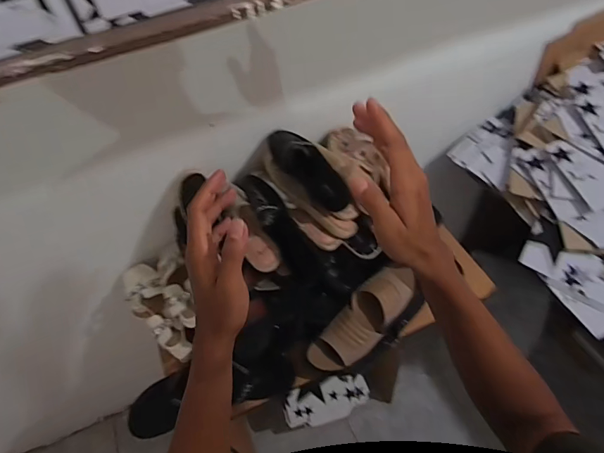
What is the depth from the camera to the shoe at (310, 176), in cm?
85.8
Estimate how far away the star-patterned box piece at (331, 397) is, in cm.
138.7
